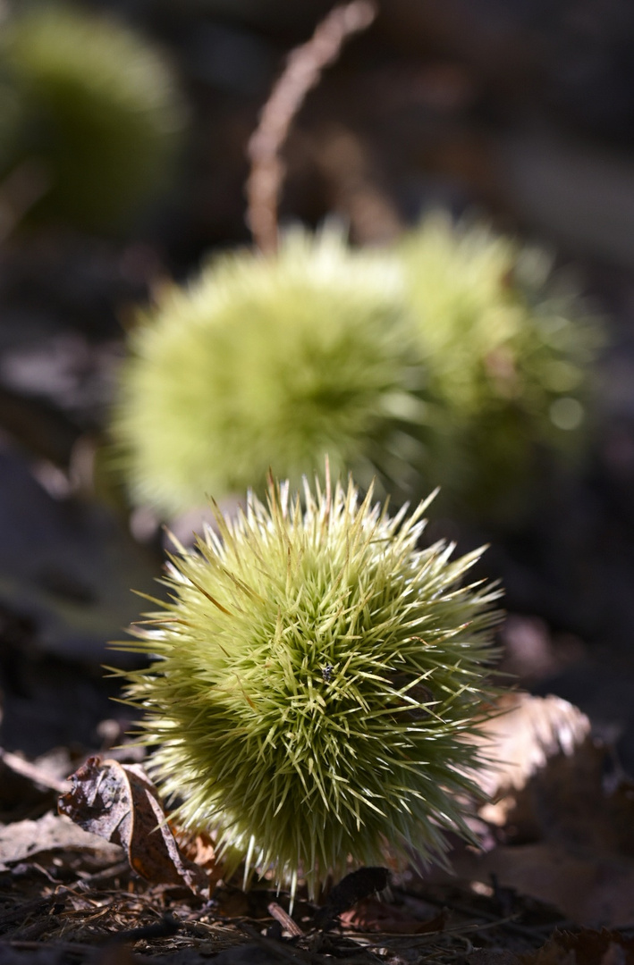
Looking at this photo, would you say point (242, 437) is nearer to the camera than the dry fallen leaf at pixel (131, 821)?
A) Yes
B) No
B
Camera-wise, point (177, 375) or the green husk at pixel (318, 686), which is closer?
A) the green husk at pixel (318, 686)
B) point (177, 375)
A
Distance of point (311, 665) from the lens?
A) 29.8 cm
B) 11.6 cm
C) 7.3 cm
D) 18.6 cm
D
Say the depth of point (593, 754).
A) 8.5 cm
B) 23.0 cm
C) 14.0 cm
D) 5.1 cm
B
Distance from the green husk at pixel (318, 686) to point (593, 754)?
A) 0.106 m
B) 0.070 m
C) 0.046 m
B
